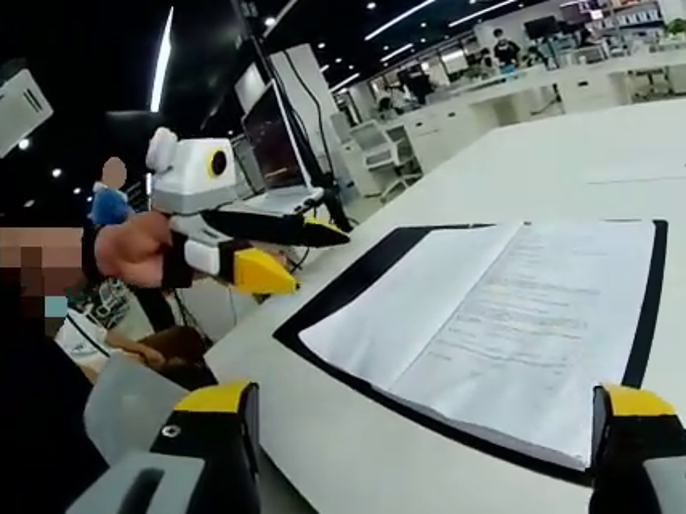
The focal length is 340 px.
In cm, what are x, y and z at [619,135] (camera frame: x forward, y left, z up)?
(52.4, -59.3, 27.3)

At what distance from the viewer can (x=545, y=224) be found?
38.0 cm

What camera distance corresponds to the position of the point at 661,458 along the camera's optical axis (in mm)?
55

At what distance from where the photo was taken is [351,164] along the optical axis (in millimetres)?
3763

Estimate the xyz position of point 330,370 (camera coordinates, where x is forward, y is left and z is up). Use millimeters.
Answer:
(376, 18, -130)

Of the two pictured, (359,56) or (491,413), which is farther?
(359,56)

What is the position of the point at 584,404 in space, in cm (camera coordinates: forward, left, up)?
(16.7, -15.3, -10.3)

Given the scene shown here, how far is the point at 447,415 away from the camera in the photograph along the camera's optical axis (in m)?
0.229

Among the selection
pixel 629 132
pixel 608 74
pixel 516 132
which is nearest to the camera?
pixel 629 132

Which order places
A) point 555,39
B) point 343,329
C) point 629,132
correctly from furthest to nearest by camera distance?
point 555,39, point 629,132, point 343,329

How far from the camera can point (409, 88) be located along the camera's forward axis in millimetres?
4629

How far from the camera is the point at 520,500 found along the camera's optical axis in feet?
0.487

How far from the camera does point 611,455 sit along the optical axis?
2.82 inches

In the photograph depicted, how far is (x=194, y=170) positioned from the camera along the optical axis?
0.870 feet

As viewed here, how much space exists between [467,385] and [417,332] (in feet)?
0.343

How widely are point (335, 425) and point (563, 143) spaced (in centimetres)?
76.1

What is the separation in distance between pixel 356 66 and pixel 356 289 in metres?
5.629

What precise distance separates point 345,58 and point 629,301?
5.884 metres

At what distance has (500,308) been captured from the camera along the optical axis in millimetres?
302

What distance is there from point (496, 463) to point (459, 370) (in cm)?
9.3

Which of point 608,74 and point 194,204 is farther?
point 608,74

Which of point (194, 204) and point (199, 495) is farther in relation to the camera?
point (194, 204)

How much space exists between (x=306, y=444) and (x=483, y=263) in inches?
11.47
